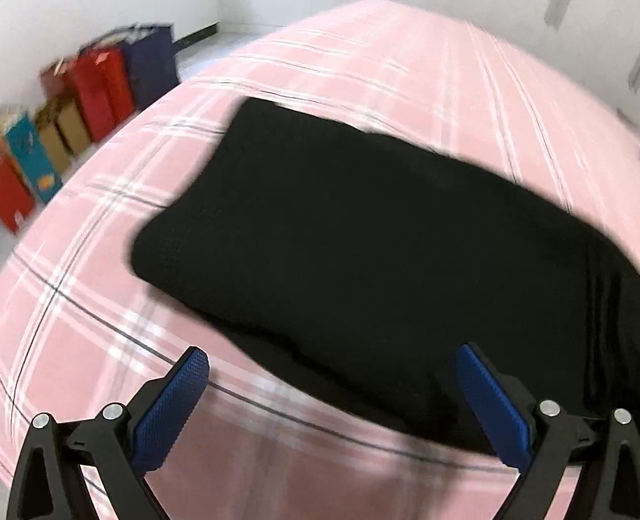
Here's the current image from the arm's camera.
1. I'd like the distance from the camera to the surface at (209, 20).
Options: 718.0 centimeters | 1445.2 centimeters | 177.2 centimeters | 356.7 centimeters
177.2 centimeters
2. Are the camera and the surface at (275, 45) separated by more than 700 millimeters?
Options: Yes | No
No
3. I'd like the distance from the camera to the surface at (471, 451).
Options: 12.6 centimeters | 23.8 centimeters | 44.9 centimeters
12.6 centimeters
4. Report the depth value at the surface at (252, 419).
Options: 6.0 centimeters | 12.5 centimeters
12.5 centimeters
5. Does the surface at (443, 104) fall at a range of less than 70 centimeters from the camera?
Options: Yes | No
Yes
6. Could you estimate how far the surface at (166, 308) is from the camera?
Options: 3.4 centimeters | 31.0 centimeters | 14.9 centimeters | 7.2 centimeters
14.9 centimeters
